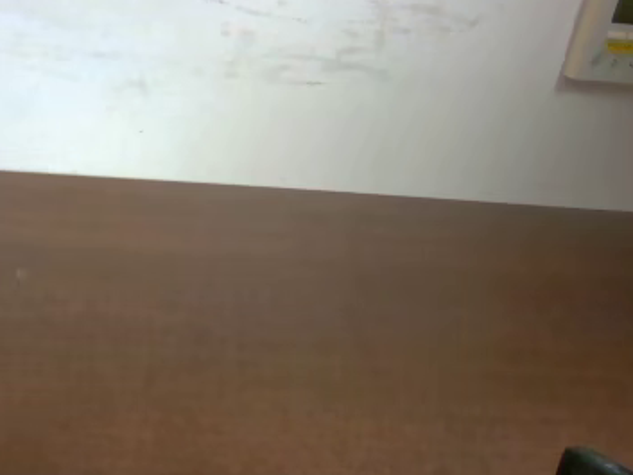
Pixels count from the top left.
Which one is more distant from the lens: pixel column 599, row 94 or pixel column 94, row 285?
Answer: Pixel column 599, row 94.
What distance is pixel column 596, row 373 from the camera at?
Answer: 16.2 inches.
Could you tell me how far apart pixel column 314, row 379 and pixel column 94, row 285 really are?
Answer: 7.2 inches.
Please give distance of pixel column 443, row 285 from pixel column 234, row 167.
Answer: 10.0 inches.
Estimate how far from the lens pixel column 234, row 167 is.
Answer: 24.2 inches.
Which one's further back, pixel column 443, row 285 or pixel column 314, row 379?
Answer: Pixel column 443, row 285.
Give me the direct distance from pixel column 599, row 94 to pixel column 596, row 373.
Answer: 13.1 inches.
